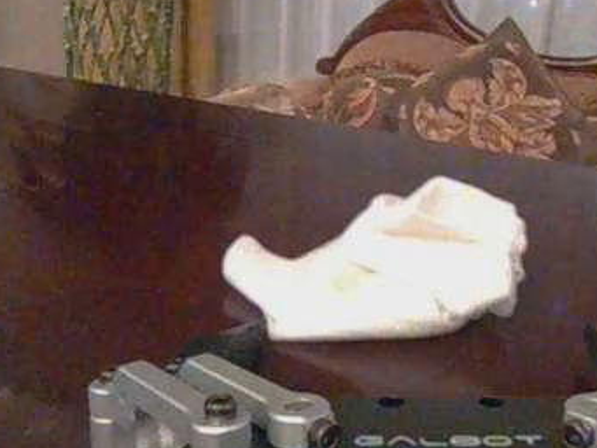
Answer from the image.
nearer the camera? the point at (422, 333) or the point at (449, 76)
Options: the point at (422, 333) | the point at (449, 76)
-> the point at (422, 333)
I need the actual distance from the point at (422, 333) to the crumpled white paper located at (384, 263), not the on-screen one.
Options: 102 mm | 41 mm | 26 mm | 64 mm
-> 26 mm
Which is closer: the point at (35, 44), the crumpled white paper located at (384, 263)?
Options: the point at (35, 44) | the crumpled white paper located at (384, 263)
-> the crumpled white paper located at (384, 263)
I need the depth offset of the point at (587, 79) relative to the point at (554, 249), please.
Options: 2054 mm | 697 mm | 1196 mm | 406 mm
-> 1196 mm
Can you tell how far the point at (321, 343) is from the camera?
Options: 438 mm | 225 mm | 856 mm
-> 225 mm
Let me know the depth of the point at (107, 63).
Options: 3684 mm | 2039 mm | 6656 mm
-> 2039 mm
